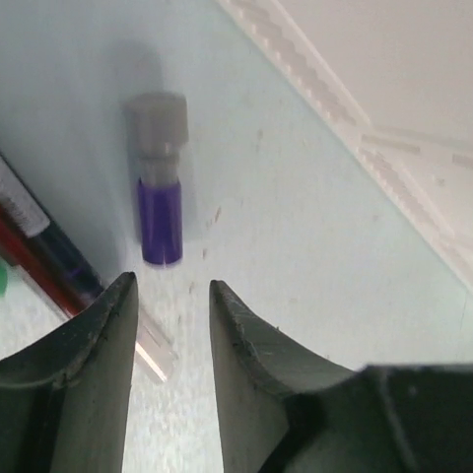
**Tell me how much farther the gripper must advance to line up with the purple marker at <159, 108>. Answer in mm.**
The purple marker at <159, 108>: 27 mm.

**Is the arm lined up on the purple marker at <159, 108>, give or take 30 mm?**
No.

